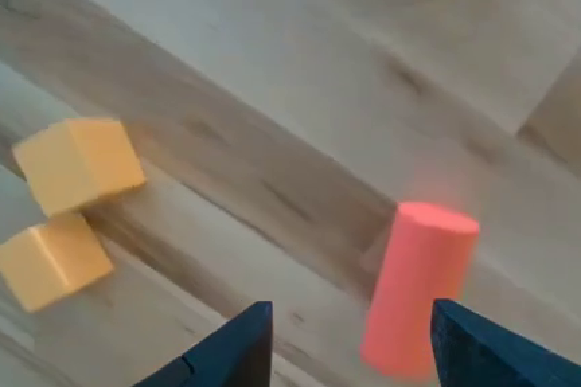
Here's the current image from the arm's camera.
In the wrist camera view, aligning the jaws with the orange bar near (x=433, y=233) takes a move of 2.9 cm right and 0.8 cm up.
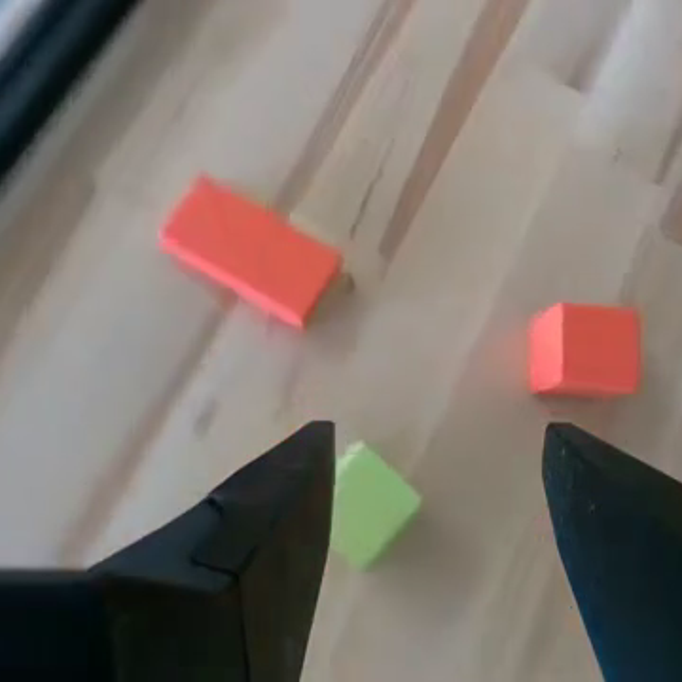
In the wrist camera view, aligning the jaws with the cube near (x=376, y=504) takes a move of 1.6 cm left and 5.9 cm down.
